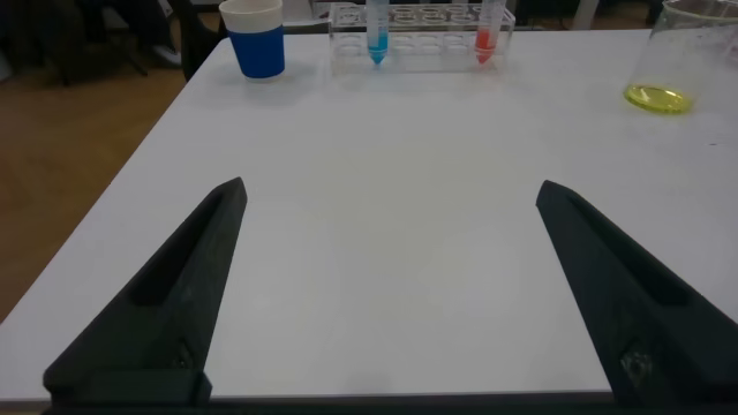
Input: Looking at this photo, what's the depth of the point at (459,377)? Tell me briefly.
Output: About 21.8 centimetres from the camera.
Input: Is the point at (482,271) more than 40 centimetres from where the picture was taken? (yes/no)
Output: no
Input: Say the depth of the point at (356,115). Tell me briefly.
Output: I'd say 43.6 centimetres.
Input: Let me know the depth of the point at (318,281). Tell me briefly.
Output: Around 26.9 centimetres.
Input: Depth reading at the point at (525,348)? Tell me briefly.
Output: Maybe 23.0 centimetres.
